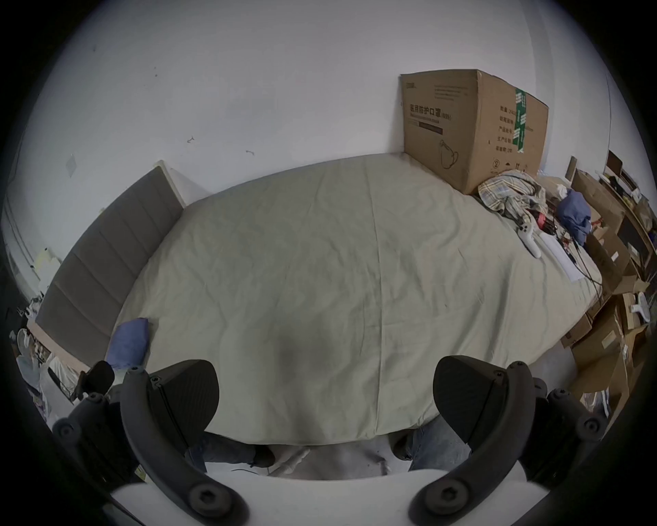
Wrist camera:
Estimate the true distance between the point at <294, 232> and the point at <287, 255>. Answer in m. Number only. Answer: 0.097
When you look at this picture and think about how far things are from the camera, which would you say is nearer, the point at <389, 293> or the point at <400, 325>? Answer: point at <400, 325>
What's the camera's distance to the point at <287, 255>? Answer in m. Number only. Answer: 0.511
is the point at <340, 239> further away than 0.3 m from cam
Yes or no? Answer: Yes
